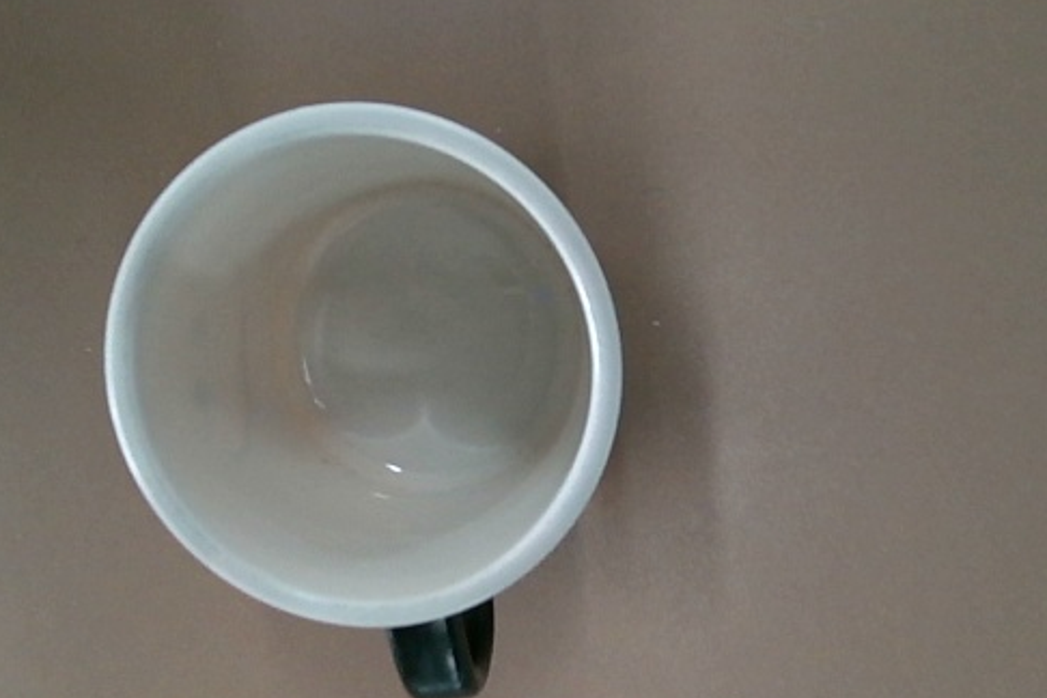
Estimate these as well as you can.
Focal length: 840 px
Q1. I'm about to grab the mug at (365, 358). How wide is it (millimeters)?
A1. 95 mm

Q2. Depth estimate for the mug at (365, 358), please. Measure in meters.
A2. 0.235 m

